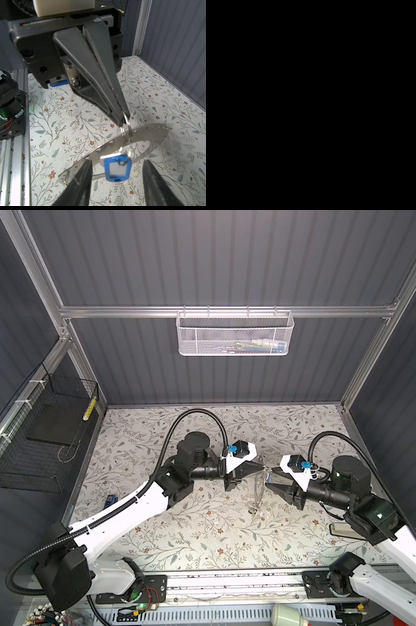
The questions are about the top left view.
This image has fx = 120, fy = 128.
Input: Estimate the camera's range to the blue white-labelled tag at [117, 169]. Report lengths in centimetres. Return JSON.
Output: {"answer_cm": 8.8}
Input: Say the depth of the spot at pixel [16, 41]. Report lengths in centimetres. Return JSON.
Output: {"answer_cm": 8.9}
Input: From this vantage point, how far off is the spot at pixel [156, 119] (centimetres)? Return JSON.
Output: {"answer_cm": 46.3}
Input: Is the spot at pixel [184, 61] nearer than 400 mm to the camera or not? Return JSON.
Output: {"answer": false}
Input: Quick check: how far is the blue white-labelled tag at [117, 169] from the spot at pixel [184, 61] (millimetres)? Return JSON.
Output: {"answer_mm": 684}
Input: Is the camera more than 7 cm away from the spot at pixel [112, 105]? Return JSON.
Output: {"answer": true}
